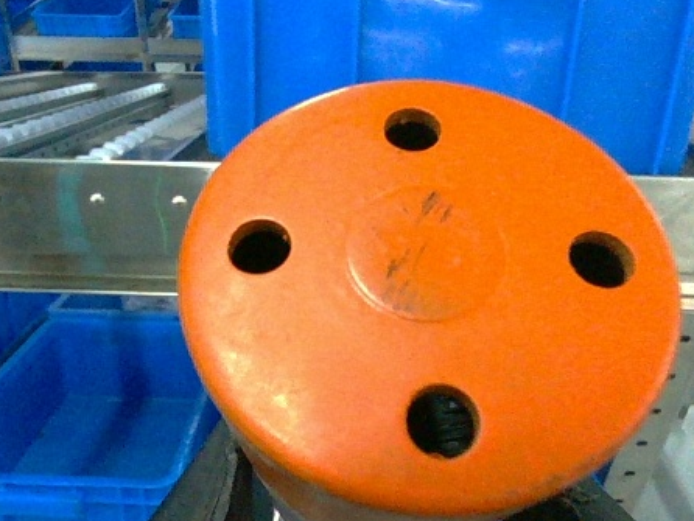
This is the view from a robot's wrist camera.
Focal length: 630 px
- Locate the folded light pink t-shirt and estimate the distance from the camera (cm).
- not visible
- i need the depth for the spot at (279,299)
- 6.2 centimeters
- If I drew a straight line from the spot at (448,501) to the spot at (56,87), how long would it be?
- 131.8 centimeters
- Calculate the distance from the spot at (576,251) to the round orange plastic cap at (430,305).
- 1.7 centimeters
